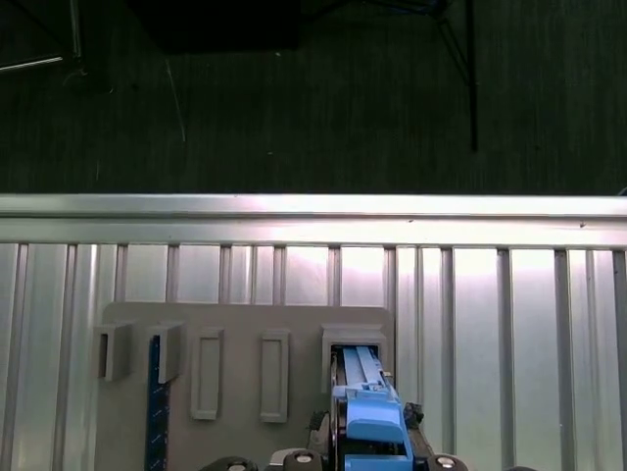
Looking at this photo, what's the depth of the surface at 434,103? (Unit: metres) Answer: 1.076 metres
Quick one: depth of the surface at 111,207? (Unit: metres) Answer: 0.280 metres
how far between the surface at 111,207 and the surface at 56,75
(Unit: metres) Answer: 1.129 metres
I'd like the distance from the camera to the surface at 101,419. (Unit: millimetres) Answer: 267 millimetres
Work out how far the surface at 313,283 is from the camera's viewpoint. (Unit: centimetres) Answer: 27.5 centimetres
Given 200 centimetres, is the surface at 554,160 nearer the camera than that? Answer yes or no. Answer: yes
